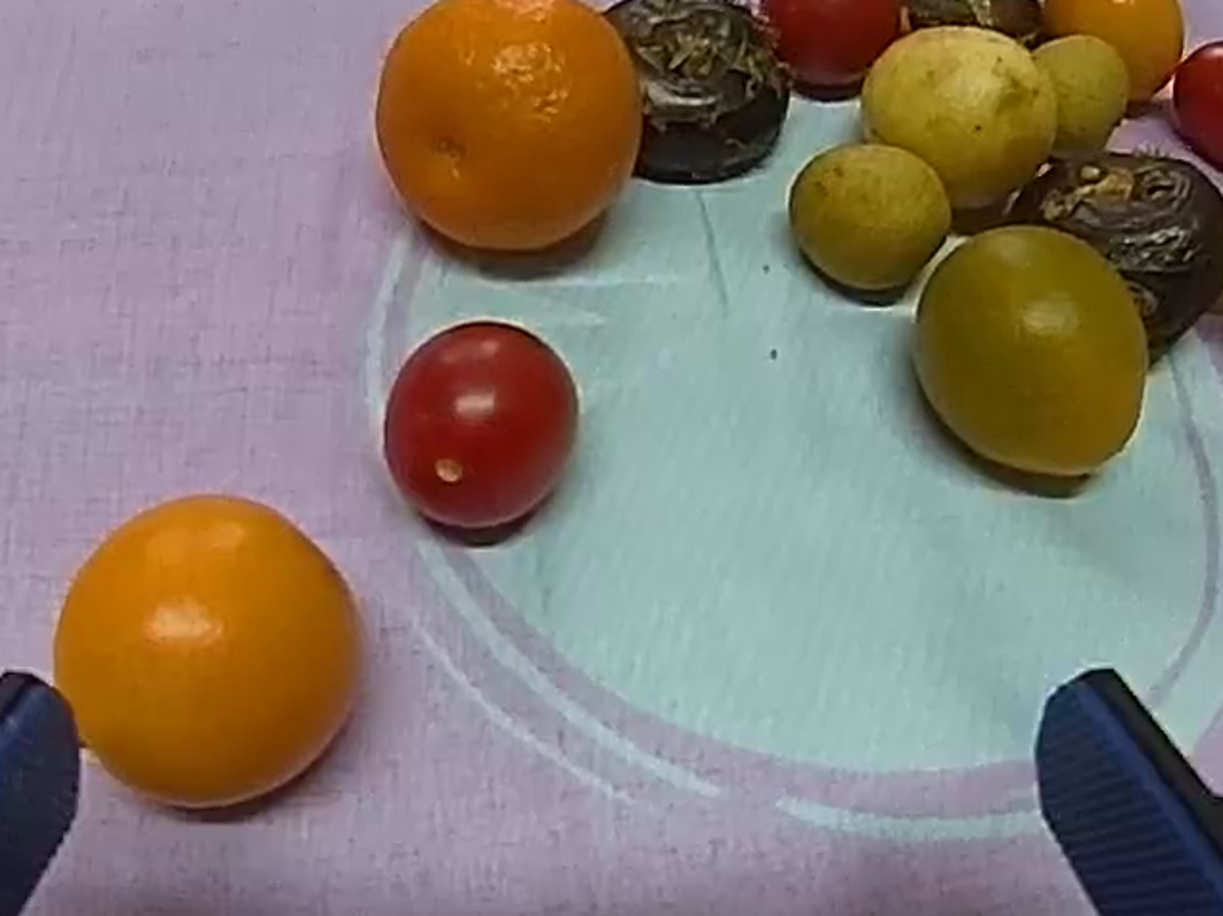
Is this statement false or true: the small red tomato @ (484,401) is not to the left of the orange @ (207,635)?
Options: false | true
true
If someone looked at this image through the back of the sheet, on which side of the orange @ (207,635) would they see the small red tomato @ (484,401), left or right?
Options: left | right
left
